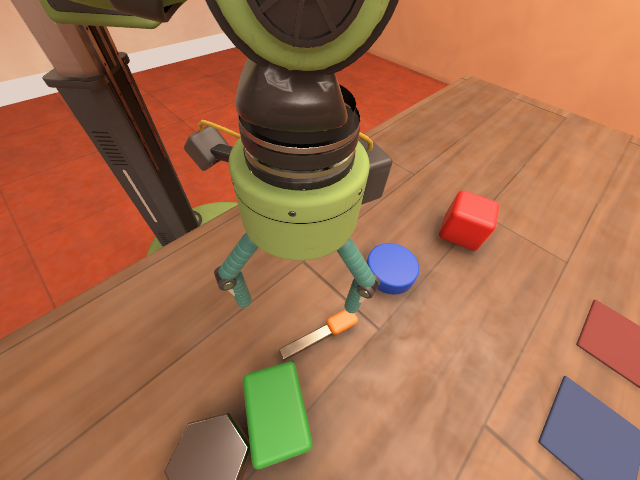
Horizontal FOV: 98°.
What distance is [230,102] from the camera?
7.433 ft

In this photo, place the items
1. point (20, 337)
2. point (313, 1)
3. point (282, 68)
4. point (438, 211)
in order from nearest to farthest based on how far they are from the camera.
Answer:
point (313, 1) < point (282, 68) < point (20, 337) < point (438, 211)

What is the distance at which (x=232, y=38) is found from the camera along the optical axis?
0.094 metres

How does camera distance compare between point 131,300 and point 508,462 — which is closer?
point 508,462

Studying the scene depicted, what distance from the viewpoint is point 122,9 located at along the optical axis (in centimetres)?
8.9

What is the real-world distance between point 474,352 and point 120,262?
148.2 centimetres

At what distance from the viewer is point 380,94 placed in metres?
2.492

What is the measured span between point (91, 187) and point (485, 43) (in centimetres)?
311.9

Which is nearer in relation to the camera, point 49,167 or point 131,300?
point 131,300

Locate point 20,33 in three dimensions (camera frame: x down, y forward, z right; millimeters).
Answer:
(-1643, 2201, -2383)

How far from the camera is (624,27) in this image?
1788mm

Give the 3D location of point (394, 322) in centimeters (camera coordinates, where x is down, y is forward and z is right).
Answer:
(10.6, 35.5, 9.6)

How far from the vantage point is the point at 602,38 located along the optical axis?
73.85 inches

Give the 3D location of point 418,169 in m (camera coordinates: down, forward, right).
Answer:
(-0.141, 0.552, 0.197)

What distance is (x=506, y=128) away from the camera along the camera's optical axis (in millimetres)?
668

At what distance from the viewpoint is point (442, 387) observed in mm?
311

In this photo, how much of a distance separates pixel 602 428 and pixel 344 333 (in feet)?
0.933

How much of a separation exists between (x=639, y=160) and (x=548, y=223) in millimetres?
371

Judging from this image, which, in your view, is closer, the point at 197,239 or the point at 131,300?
the point at 131,300

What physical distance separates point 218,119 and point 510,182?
2.092 metres

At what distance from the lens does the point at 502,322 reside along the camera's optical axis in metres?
0.362

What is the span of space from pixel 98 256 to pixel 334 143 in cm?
159.4

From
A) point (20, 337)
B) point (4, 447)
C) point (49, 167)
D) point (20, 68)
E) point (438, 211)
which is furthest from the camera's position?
point (20, 68)
